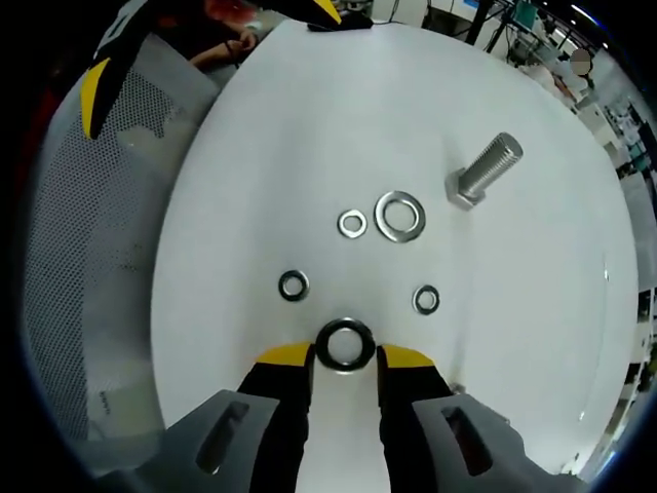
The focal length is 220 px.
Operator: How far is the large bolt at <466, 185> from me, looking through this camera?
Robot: From where the picture was taken, the large bolt at <466, 185> is about 5.0 in away.
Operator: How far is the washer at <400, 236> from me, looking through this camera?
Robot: From where the picture was taken, the washer at <400, 236> is about 5.4 in away.
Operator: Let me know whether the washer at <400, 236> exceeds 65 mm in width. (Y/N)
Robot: N.
